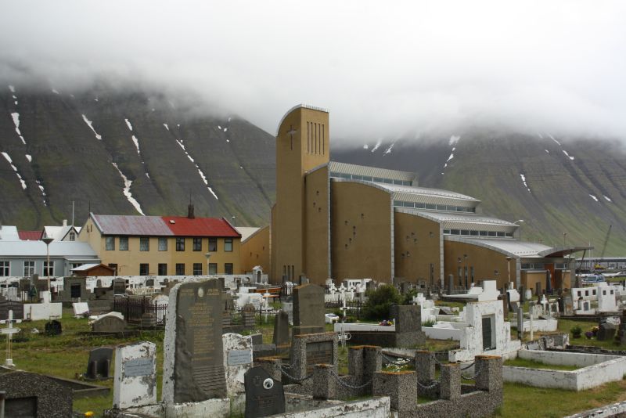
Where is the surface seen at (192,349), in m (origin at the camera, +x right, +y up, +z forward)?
(-2.14, -2.51, 12.01)

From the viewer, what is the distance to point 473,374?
602 inches

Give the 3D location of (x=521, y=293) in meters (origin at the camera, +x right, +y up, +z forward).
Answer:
(13.10, -5.28, 42.28)

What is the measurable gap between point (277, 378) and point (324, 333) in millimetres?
2358

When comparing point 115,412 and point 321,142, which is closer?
point 115,412

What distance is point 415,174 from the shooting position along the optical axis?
71.9m

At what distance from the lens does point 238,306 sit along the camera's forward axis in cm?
3569

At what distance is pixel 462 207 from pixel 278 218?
18207mm

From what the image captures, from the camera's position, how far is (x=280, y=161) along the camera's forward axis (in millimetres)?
67562

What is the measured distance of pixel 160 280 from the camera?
5341 centimetres

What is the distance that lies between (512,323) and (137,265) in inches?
1603

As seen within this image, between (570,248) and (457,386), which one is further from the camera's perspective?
(570,248)

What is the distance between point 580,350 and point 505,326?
3203 mm

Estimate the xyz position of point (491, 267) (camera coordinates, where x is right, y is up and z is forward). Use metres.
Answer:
(13.56, -4.44, 51.28)

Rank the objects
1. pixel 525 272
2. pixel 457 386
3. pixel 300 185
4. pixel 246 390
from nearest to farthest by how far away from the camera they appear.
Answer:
pixel 246 390
pixel 457 386
pixel 525 272
pixel 300 185

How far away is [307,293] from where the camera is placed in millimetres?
19703

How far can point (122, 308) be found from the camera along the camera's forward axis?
101ft

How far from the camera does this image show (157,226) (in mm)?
62375

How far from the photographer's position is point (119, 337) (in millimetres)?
23688

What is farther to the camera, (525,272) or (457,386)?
(525,272)

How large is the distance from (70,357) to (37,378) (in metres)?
10.4

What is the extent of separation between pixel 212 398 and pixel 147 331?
13.9 meters

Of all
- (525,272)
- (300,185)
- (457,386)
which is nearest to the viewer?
(457,386)
